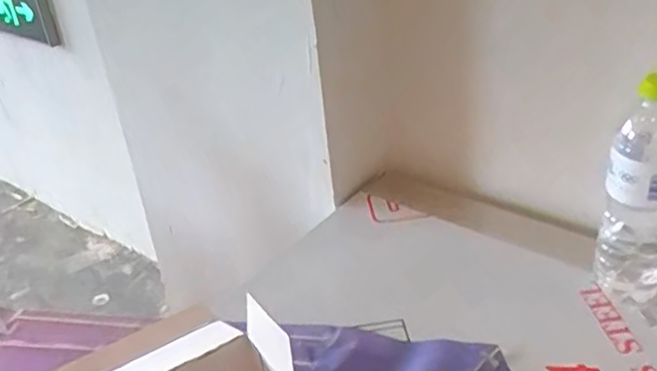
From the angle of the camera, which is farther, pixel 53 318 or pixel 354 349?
pixel 53 318

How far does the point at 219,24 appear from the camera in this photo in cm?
113.9

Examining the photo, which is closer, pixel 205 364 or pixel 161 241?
pixel 205 364

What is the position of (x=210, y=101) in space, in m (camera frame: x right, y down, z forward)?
(-0.228, -0.163, 1.246)

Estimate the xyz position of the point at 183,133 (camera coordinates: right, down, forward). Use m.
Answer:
(-0.294, -0.105, 1.309)

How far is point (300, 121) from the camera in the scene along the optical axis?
1370 millimetres

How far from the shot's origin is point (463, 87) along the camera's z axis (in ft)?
2.689

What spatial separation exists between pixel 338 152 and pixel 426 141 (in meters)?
0.116

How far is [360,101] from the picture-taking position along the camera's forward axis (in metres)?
0.820

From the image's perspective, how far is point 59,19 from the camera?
42.41 inches

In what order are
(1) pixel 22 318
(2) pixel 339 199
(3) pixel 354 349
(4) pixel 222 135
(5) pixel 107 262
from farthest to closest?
(5) pixel 107 262 > (4) pixel 222 135 > (2) pixel 339 199 > (1) pixel 22 318 > (3) pixel 354 349

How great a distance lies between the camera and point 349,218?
2.558 ft

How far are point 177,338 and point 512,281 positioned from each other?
0.339m

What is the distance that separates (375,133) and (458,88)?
0.121 meters

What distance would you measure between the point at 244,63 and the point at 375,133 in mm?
469

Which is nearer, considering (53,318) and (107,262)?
(53,318)

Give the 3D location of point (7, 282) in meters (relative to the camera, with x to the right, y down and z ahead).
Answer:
(-0.729, 0.220, 1.471)

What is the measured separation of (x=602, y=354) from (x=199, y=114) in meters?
0.901

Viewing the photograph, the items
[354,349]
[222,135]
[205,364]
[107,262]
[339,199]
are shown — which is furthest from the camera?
[107,262]

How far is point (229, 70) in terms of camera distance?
1.207 m

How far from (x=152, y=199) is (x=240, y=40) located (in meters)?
0.444

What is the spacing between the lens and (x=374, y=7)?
77.9 centimetres

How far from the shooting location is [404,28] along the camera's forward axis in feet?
2.614
